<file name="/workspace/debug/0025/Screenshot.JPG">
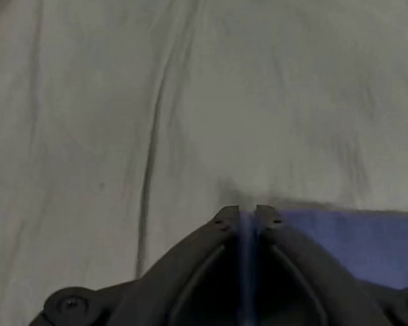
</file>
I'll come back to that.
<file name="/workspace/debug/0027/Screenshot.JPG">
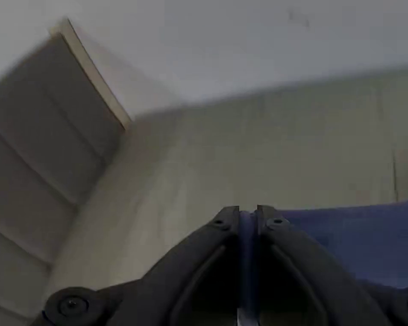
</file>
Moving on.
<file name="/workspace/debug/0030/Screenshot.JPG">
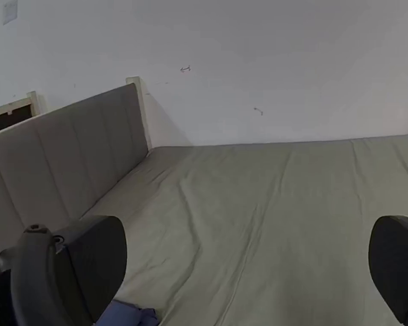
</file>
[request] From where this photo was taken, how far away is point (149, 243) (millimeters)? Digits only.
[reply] 647
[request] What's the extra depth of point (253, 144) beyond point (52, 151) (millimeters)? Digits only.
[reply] 484
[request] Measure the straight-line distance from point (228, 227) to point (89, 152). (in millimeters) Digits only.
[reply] 545
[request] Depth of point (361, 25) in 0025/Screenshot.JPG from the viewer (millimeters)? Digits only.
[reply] 180
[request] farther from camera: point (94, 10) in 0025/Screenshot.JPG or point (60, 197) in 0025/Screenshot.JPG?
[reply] point (94, 10) in 0025/Screenshot.JPG
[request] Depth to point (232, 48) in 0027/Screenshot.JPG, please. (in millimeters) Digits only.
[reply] 523
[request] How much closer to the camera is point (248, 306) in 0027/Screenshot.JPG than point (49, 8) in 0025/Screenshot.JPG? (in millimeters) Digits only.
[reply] 158
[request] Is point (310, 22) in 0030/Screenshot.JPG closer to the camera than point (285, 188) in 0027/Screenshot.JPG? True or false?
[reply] false
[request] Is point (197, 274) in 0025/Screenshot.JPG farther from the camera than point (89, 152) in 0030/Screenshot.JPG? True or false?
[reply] false
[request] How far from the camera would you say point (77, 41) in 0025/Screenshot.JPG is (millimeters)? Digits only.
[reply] 218
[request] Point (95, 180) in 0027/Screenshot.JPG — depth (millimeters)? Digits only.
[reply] 611
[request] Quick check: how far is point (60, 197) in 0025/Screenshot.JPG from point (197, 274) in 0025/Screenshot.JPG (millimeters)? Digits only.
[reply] 144
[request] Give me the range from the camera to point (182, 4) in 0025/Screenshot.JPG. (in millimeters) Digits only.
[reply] 215
